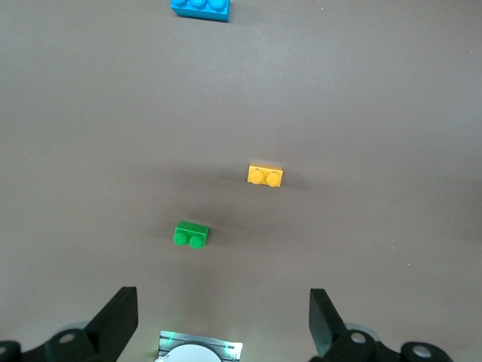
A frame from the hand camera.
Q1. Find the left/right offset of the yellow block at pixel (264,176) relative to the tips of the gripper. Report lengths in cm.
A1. right by 4.9 cm

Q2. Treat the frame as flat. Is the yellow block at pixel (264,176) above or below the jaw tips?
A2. above

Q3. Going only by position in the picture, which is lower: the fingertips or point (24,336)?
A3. point (24,336)

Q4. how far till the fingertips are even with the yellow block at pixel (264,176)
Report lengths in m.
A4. ~0.388 m

